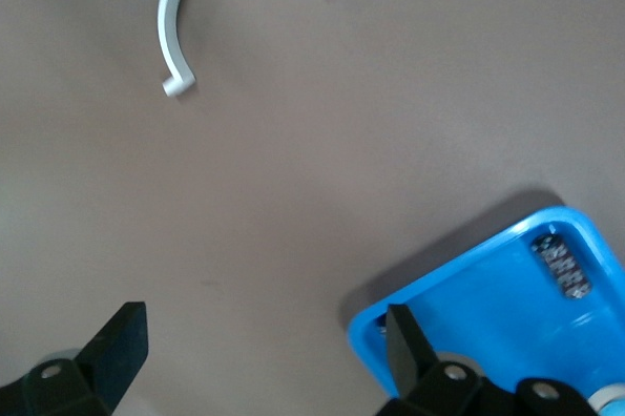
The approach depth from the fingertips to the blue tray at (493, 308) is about 0.262 meters.
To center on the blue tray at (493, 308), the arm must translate right.
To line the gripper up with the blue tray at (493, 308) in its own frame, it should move 0.226 meters to the right and 0.108 meters down.
